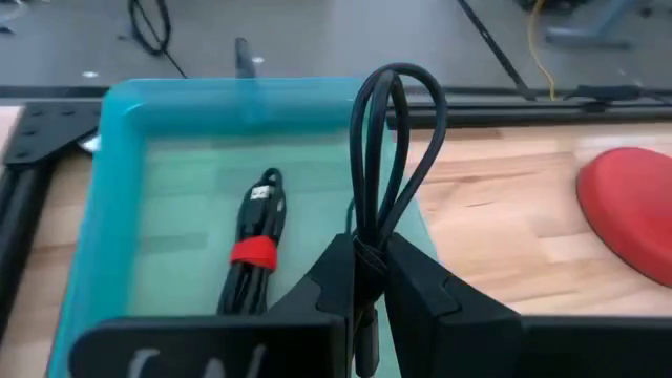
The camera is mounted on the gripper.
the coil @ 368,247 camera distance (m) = 0.097
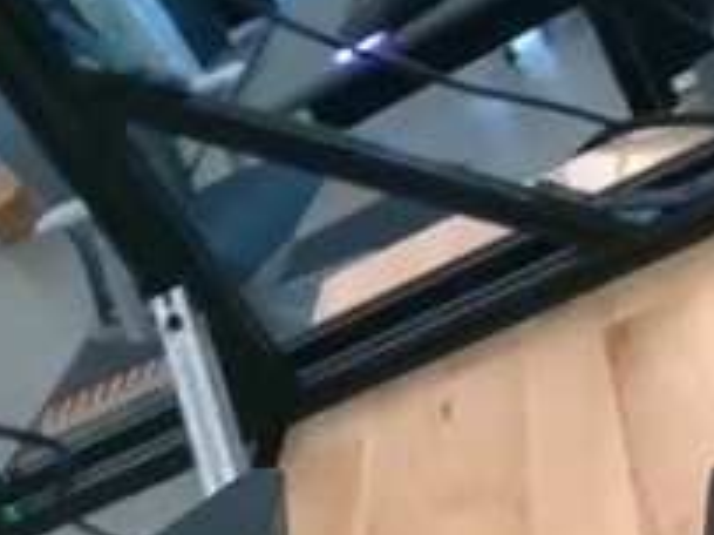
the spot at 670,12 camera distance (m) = 1.055
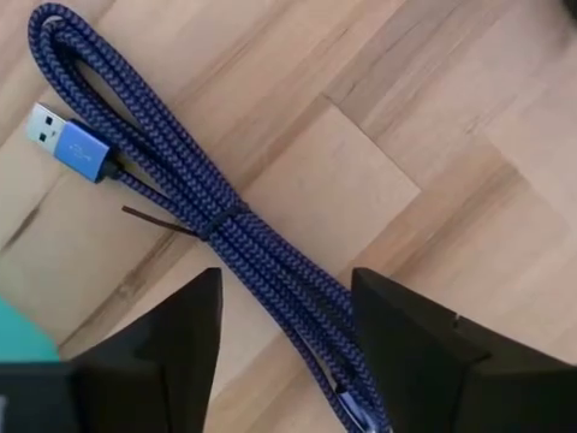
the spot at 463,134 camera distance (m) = 0.131
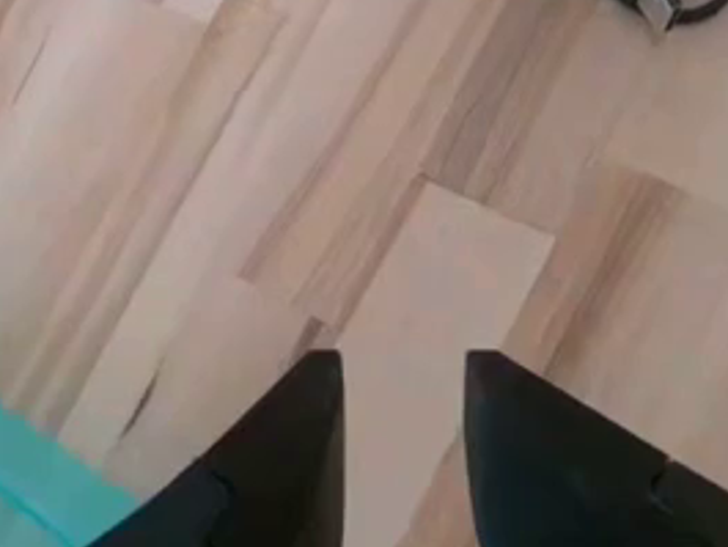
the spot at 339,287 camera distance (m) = 0.265
